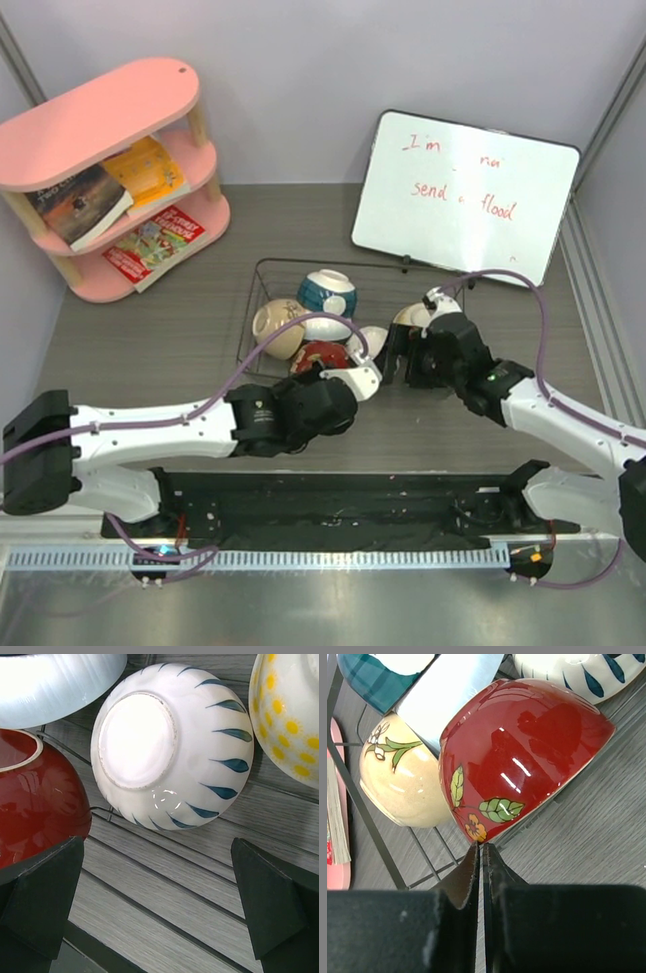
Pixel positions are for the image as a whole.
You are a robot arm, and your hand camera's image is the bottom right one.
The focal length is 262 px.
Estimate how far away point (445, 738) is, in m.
0.152
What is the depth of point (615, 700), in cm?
21.3
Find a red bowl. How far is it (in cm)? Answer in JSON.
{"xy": [522, 753], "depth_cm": 12.3}
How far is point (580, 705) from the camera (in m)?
0.134
